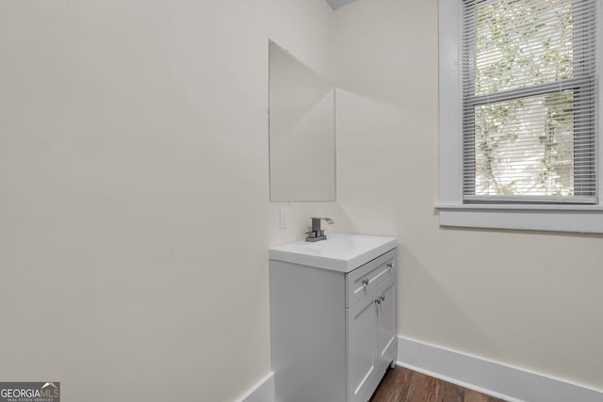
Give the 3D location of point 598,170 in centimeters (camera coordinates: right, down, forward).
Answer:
(137, -14, 128)

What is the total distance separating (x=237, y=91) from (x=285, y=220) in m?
0.72

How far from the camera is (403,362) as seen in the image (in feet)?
5.78

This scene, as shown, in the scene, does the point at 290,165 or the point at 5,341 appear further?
the point at 290,165

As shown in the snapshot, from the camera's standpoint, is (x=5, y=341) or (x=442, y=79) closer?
(x=5, y=341)

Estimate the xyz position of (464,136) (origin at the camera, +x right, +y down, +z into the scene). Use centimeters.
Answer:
(95, -38, 162)

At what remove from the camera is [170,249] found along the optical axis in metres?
1.02

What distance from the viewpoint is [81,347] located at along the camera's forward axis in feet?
2.64

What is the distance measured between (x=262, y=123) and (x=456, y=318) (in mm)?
1560

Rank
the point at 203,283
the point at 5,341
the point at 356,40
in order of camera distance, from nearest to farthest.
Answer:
the point at 5,341, the point at 203,283, the point at 356,40

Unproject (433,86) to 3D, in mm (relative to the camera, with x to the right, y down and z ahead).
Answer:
(791, -687, 1657)

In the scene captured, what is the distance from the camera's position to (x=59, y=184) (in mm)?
765

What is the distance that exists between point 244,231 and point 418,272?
112cm

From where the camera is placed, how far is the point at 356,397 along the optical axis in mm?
1258

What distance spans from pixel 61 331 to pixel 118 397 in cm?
30

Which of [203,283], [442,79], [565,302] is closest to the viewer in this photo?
[203,283]

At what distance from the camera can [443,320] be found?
5.43 feet

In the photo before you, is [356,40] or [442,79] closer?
[442,79]

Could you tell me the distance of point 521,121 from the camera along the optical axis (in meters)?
1.46

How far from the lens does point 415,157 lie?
172 centimetres

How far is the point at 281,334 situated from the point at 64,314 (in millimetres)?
934

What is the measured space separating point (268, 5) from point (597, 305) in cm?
219

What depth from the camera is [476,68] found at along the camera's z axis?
1.58 meters
